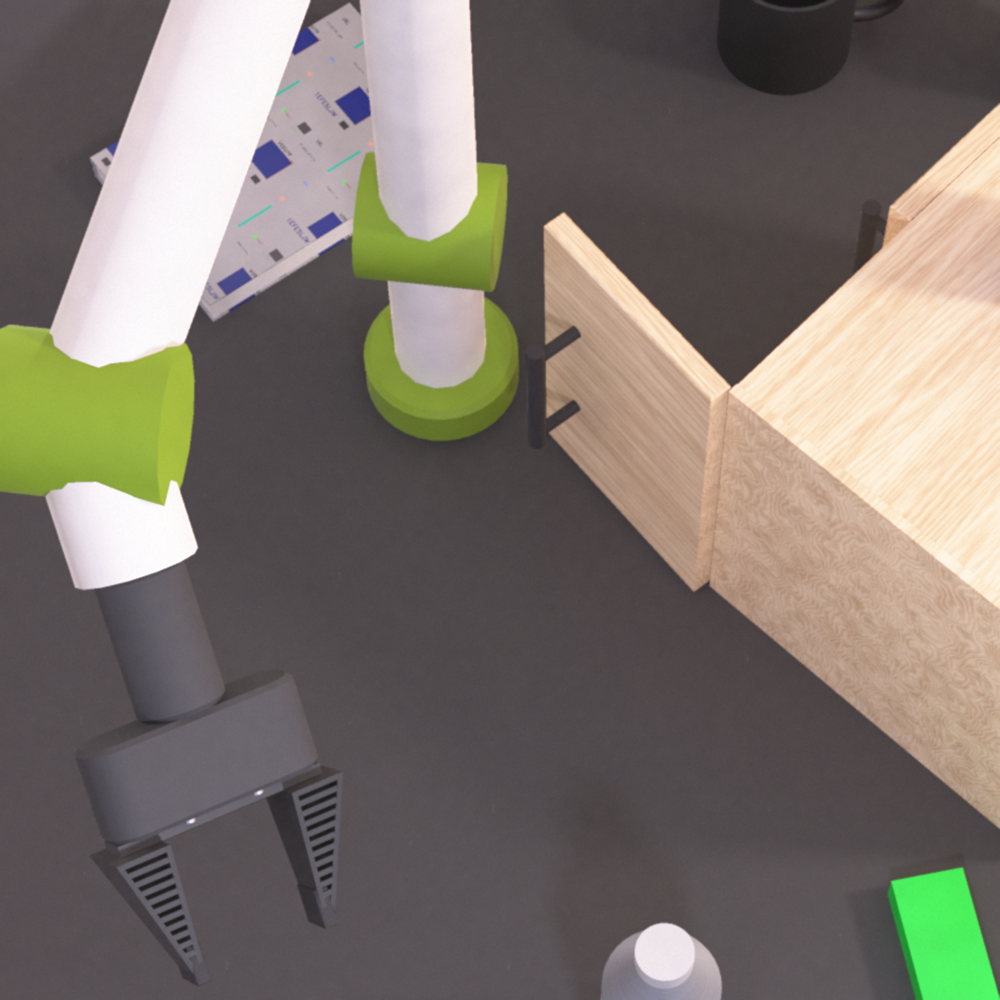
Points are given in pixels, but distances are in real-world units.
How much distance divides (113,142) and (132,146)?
0.677 meters

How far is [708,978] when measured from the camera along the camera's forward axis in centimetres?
147.9

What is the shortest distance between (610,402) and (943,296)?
21.2 cm

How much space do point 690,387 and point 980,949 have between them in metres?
0.360

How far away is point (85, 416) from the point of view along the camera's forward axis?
122.1 cm

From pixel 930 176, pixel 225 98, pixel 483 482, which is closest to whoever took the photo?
pixel 225 98

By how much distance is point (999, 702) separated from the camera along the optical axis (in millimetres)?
1541

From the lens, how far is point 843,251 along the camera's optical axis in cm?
184.3

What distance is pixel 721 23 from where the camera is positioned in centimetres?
188.7

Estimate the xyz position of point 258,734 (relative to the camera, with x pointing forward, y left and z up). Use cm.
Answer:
(127.8, 10.7, -10.4)

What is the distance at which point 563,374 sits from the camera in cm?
169.5

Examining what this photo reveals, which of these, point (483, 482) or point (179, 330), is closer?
point (179, 330)

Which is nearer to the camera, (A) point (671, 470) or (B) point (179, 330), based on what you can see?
(B) point (179, 330)

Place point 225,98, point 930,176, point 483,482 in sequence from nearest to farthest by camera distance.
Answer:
point 225,98, point 930,176, point 483,482

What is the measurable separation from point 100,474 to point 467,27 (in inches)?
14.65

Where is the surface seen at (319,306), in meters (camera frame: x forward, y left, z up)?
(1.833, 0.115, 0.123)

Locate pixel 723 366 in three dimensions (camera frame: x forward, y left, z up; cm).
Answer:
(180.6, -14.0, 8.4)

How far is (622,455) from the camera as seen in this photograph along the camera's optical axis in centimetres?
169.3

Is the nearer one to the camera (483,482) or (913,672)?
(913,672)

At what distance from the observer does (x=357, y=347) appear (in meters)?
1.818

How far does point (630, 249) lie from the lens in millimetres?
1847

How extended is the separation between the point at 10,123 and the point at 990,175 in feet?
2.224

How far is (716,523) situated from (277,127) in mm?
427
